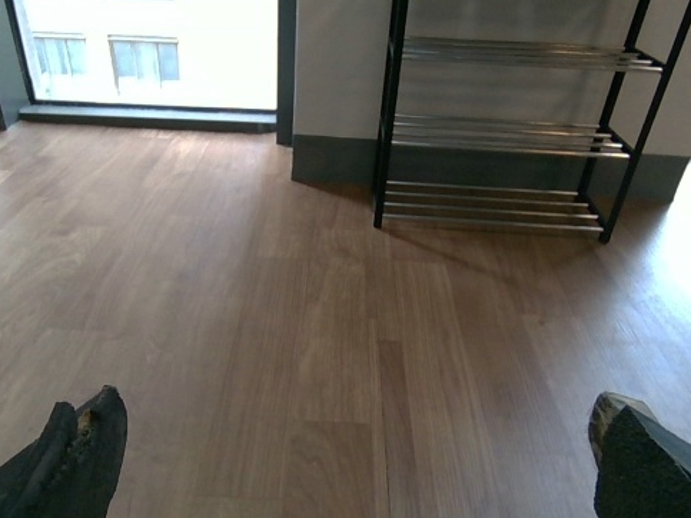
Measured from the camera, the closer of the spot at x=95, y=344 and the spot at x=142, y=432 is the spot at x=142, y=432.
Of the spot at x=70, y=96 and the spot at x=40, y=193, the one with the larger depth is the spot at x=70, y=96.
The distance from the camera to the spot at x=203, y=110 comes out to one hundred seventy-one centimetres.
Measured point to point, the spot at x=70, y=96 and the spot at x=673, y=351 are one hundred seventy centimetres apart.
